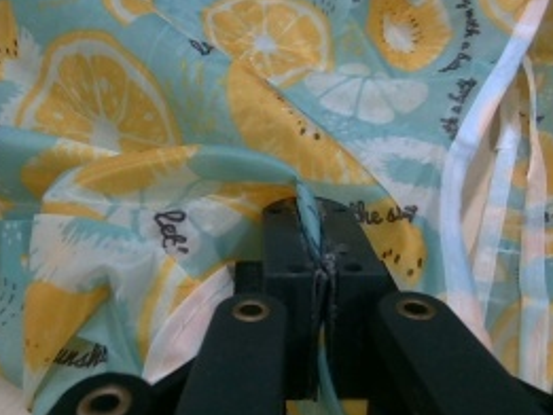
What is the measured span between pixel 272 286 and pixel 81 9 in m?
0.144

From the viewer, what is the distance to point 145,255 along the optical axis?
0.119 meters

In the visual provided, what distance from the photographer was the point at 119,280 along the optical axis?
114mm

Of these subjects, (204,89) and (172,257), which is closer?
(172,257)

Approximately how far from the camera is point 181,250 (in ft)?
0.398

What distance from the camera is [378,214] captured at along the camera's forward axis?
13.3 centimetres

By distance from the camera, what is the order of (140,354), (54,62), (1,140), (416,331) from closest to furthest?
(416,331)
(140,354)
(1,140)
(54,62)

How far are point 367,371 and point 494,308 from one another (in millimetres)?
119

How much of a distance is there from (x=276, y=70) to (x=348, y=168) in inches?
3.46

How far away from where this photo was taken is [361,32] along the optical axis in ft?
0.694

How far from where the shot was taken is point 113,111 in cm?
16.7

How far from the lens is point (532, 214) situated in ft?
0.651

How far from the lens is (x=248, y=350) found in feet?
0.204

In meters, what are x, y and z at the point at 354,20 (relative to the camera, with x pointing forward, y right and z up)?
(0.212, 0.036, 0.087)

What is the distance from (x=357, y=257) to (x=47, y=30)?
15.9 cm

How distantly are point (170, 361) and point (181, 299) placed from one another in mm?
18

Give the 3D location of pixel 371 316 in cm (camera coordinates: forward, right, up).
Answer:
(7.4, 1.5, -1.7)

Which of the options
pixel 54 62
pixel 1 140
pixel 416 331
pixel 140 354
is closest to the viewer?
pixel 416 331

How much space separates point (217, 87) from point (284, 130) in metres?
0.027

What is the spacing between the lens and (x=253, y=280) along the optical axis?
9.2 cm

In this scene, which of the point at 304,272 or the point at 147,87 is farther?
the point at 147,87

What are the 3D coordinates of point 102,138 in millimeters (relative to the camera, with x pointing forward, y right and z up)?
(168, -64, 25)

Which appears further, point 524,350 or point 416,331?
point 524,350
